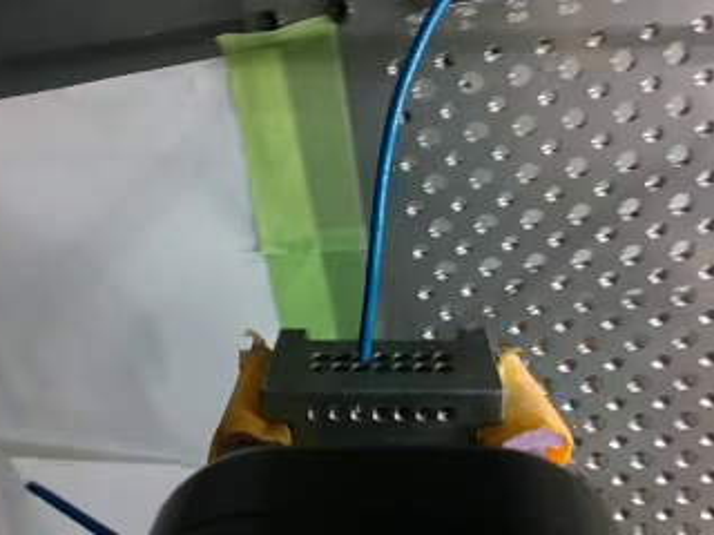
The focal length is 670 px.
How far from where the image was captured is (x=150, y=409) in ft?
1.20

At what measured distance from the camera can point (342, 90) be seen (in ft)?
0.96

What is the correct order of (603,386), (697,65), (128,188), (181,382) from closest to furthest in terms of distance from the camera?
1. (697,65)
2. (603,386)
3. (128,188)
4. (181,382)

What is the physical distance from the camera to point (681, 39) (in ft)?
0.86

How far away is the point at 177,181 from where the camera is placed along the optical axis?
32.1cm

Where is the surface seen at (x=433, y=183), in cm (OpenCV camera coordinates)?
(3.4, -3.7, 29.9)

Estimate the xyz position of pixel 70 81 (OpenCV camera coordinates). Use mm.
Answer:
(-135, -88, 323)

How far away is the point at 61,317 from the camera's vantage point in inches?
14.18

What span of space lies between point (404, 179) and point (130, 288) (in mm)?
152

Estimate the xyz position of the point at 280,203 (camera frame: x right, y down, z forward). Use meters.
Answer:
(-0.036, -0.029, 0.313)

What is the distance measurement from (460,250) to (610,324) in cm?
7.5

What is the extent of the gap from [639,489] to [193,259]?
0.24m

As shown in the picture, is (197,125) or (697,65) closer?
(697,65)

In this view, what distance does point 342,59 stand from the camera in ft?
0.95

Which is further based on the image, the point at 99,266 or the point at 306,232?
the point at 99,266

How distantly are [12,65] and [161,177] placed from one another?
0.09 m

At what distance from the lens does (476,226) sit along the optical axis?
0.30 meters

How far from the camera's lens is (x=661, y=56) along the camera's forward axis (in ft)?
0.87

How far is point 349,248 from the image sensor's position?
0.31 metres

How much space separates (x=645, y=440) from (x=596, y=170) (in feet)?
0.42

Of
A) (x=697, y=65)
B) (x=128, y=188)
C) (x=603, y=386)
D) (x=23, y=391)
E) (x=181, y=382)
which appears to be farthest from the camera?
(x=23, y=391)

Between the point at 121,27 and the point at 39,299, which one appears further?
the point at 39,299

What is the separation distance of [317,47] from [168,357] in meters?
0.17
